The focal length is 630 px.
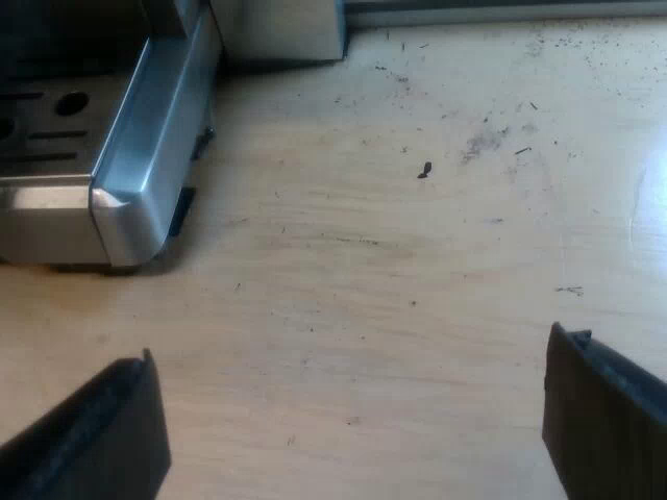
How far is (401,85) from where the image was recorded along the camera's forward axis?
398 millimetres

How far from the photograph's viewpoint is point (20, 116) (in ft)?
1.111

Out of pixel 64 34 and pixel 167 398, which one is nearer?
pixel 167 398

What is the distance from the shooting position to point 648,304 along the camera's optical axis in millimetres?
291

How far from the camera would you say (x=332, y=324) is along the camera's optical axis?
0.307m

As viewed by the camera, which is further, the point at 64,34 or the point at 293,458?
the point at 64,34

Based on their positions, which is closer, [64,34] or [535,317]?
[535,317]

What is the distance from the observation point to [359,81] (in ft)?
1.331

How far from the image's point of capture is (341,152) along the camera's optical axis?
0.372 metres

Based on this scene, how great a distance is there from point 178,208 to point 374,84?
0.474 feet

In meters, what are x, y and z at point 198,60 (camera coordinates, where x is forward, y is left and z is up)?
(0.371, 0.084, 0.116)

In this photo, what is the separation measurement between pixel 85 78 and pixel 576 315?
28.2cm

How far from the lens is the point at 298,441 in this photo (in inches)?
10.85

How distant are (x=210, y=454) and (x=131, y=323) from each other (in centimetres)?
8.5

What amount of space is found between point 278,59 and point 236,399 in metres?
0.232

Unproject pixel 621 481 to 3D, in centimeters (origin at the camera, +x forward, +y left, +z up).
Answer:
(8.4, -3.7, -2.9)

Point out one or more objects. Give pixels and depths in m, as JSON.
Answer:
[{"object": "table", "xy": [490, 135], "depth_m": 0.363}]

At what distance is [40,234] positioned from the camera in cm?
31.5
